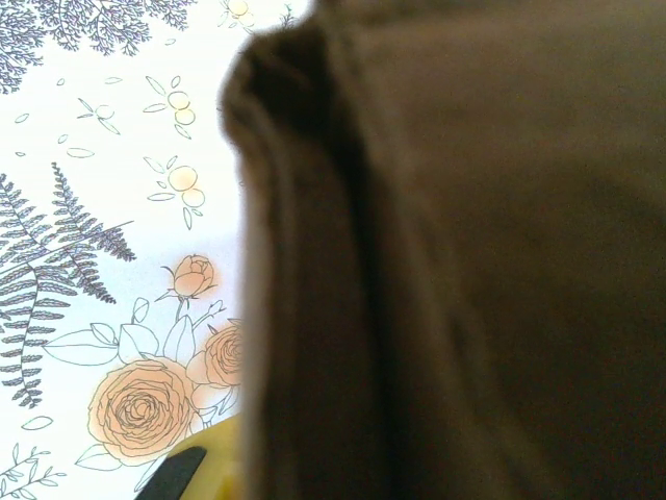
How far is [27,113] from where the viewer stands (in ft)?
0.530

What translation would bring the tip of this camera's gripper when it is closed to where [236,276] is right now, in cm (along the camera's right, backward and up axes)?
(-4.8, -9.3, 2.2)

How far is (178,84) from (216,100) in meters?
0.018

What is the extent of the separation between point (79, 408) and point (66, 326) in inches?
1.28

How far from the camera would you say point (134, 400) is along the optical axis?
0.164m

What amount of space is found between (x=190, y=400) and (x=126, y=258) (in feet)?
0.217

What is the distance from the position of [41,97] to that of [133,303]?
0.303 feet

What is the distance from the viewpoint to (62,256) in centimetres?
16.0

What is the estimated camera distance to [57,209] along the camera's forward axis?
0.530 ft

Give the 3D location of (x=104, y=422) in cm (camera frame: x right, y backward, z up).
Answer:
(-9.2, -15.9, -6.8)

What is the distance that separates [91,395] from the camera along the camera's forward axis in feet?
0.519

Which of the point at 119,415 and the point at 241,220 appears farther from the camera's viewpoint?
the point at 241,220

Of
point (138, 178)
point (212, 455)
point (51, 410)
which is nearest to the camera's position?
point (212, 455)

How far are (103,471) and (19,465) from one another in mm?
28

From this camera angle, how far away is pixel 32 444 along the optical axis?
0.149 meters

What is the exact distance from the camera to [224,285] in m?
0.184

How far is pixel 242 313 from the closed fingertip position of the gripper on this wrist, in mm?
103

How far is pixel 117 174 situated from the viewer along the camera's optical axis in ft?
0.565

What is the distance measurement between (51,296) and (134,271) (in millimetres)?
31

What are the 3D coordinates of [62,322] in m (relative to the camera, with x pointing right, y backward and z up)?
(-0.108, -0.158, -0.028)

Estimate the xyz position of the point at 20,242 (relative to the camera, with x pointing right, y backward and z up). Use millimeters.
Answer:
(-123, -155, 3)

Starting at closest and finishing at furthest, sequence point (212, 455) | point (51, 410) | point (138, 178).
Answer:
point (212, 455)
point (51, 410)
point (138, 178)

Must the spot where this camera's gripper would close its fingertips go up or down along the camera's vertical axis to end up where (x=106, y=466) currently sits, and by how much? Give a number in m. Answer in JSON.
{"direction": "down", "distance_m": 0.050}

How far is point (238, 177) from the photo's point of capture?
193 mm

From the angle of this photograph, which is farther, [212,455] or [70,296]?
[70,296]

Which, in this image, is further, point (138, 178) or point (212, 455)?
point (138, 178)

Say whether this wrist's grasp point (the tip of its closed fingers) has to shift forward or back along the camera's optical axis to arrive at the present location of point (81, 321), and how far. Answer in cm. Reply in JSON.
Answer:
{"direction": "forward", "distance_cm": 6.7}
